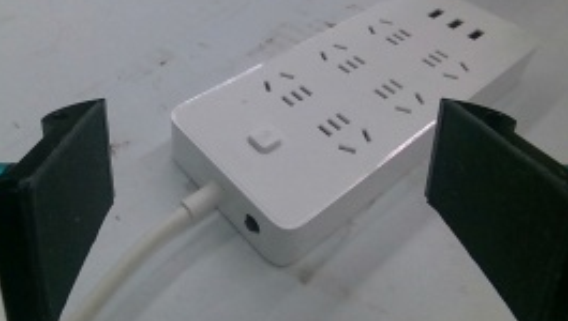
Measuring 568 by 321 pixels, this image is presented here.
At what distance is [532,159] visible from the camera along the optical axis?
0.272 feet

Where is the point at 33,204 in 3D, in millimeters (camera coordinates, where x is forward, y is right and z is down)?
(68, -38, 7)

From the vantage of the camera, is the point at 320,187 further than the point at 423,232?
No

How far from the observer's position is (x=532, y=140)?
27.7 centimetres

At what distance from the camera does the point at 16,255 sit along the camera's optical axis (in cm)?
6.9

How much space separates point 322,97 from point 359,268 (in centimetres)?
8.4

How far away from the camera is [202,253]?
206 mm

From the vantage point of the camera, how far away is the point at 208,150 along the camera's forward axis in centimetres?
20.5

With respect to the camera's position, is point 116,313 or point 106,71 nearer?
point 116,313

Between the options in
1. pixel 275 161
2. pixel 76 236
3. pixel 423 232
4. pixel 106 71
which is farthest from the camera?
pixel 106 71

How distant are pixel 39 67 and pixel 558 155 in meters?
0.31

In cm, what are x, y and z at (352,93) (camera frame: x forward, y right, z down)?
(24.2, 3.4, -3.5)

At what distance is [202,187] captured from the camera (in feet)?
0.73

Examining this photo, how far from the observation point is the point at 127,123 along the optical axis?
0.823 feet

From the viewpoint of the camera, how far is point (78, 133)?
0.09 meters

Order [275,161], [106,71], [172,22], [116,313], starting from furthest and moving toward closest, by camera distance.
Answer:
[172,22] > [106,71] > [275,161] > [116,313]

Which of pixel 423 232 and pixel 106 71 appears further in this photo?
pixel 106 71

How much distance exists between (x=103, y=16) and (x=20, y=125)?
11.3 centimetres

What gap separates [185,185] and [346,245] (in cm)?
8.1

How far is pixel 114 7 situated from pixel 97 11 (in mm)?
13

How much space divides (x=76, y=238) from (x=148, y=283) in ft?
0.39

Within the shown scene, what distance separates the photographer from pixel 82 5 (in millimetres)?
322

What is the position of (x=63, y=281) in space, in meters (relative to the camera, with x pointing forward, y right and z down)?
(0.078, -0.038, 0.021)
